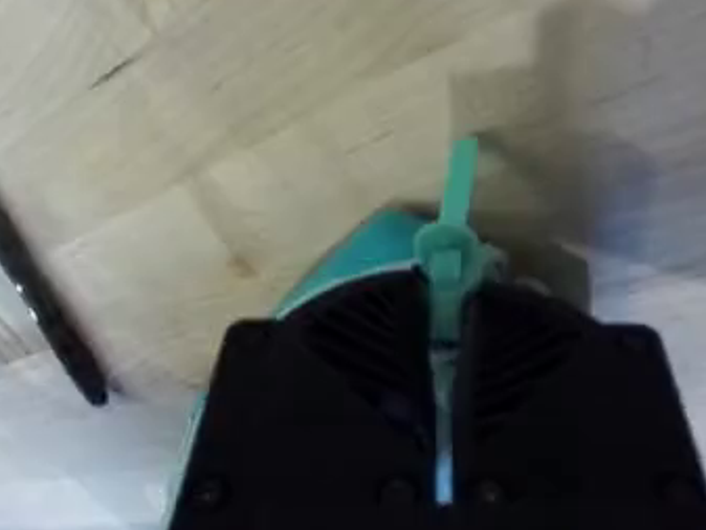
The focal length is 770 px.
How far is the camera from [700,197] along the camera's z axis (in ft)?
0.633

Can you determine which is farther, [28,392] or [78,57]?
[28,392]

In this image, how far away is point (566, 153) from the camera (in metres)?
0.205

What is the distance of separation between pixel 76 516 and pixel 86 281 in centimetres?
27.0

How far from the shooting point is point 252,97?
0.820 ft

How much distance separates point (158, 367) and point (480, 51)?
25.2 cm

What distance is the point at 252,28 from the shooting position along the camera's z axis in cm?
23.3

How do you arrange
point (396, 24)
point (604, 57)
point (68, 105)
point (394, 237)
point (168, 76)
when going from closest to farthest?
point (604, 57) < point (396, 24) < point (394, 237) < point (168, 76) < point (68, 105)

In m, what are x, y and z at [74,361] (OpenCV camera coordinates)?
(-0.139, 0.048, 0.408)

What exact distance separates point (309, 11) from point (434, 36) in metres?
0.040

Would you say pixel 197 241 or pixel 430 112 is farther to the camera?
pixel 197 241

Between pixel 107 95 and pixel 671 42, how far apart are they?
0.648 ft

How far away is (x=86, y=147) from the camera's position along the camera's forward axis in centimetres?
30.9

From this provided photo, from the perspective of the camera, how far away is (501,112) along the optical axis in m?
0.207

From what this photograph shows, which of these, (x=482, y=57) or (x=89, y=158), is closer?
(x=482, y=57)

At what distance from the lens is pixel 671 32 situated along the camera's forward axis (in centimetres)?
17.1

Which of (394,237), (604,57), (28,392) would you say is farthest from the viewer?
(28,392)

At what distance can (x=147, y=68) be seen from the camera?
0.266 m

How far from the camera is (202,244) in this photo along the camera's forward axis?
1.021ft

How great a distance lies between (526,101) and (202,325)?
0.197m

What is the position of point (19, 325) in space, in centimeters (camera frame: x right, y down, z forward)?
(-17.6, 3.2, 43.3)

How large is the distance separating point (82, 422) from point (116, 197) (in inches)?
7.83

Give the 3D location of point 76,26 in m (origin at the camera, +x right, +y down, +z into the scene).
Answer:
(-0.094, -0.082, 0.270)
